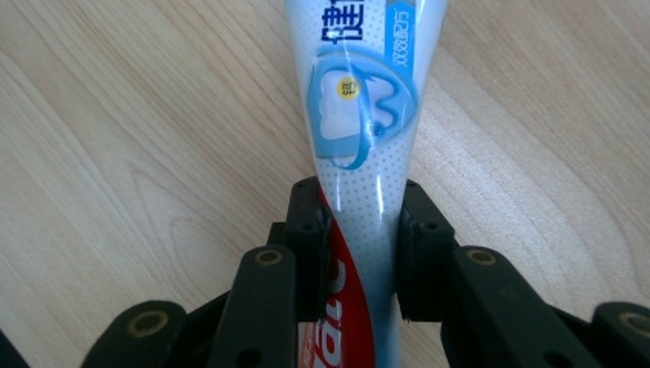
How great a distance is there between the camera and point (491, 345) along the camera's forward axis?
51mm

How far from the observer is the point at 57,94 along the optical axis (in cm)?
15.1

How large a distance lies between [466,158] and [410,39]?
0.07m

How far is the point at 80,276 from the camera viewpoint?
0.495 ft

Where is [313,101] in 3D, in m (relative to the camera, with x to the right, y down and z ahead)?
(-0.003, -0.020, 0.082)

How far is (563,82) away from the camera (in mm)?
129

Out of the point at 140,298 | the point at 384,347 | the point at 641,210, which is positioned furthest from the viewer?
the point at 140,298

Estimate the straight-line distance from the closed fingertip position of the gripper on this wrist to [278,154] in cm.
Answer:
4.5

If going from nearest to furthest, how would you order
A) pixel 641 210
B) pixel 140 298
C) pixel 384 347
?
1. pixel 384 347
2. pixel 641 210
3. pixel 140 298

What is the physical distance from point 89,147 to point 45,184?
0.03 meters

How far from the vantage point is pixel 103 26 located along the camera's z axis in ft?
0.49

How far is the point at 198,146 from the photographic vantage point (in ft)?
0.47

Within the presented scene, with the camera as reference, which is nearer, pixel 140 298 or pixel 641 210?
pixel 641 210

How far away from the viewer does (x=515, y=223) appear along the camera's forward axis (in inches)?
5.21

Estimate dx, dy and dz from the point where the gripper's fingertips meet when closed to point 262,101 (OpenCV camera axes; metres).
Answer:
(-0.035, -0.041, 0.029)

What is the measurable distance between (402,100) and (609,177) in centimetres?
10.6

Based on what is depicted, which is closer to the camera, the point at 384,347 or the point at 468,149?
the point at 384,347

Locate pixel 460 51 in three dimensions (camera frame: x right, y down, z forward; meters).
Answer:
(0.055, -0.053, 0.133)

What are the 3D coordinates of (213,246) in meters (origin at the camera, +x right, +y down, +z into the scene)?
(-0.048, 0.027, 0.145)

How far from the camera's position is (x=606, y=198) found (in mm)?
129

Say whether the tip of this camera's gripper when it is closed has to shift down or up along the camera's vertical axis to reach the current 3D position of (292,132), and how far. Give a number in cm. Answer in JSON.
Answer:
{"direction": "up", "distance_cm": 2.8}

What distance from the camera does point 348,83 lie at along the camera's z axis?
3.10 inches

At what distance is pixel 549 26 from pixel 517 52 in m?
0.01

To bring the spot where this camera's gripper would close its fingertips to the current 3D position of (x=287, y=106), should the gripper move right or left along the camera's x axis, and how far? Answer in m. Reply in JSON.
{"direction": "left", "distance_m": 0.024}

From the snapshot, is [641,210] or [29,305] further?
[29,305]

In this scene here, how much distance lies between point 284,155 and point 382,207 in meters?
0.07

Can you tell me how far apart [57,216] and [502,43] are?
0.677ft
